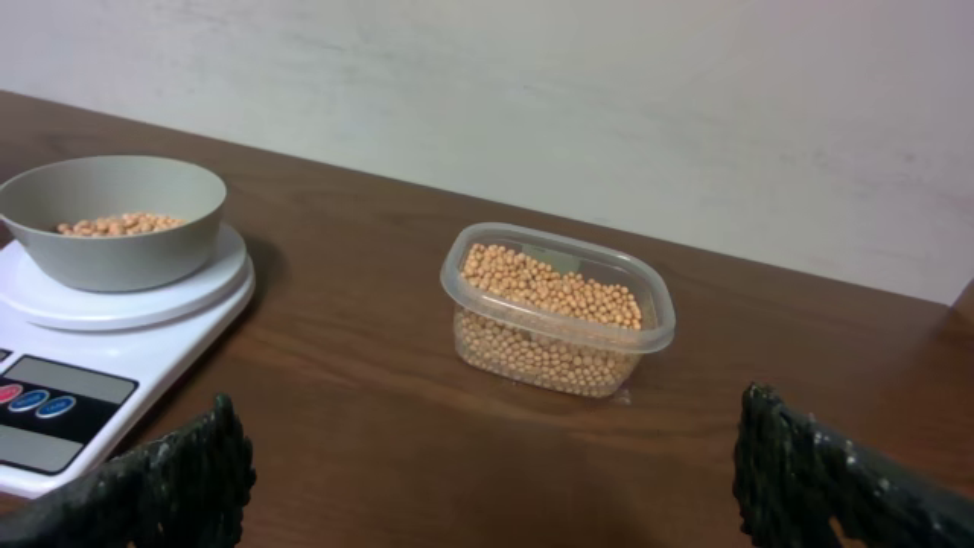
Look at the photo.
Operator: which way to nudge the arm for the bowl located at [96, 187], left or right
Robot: Left.
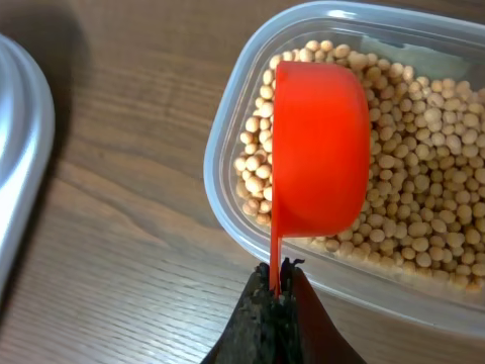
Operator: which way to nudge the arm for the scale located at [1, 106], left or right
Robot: Left.
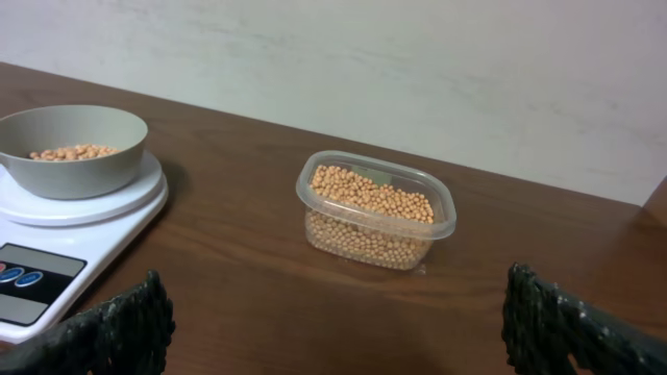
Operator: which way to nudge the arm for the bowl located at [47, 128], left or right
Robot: Left.
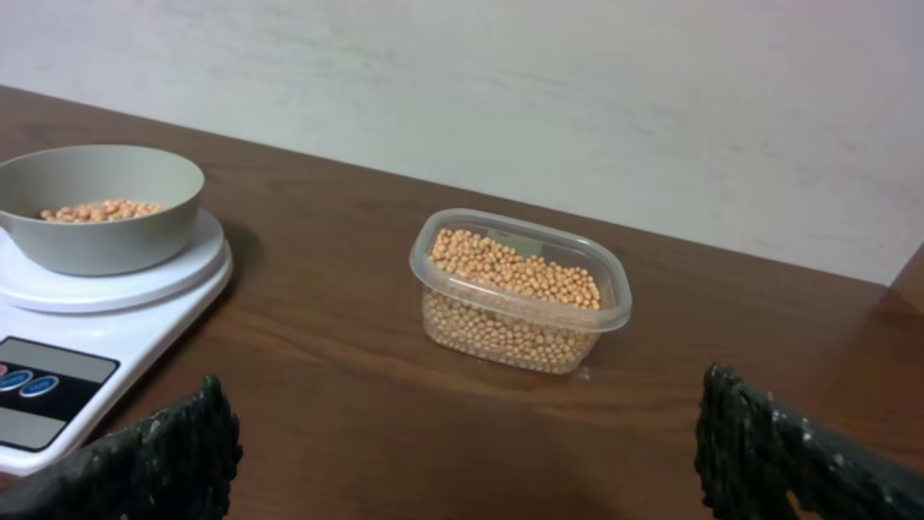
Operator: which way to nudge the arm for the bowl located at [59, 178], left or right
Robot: Left.
